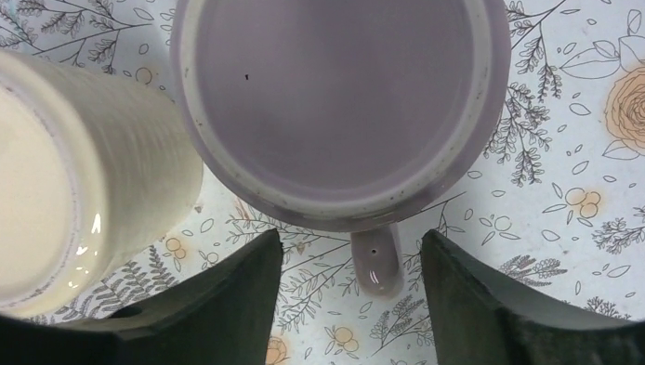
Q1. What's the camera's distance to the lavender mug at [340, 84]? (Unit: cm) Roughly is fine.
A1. 12 cm

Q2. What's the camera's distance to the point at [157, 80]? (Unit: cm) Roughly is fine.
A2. 22 cm

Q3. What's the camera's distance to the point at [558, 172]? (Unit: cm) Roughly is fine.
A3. 19 cm

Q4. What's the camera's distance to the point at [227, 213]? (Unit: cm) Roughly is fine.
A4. 22 cm

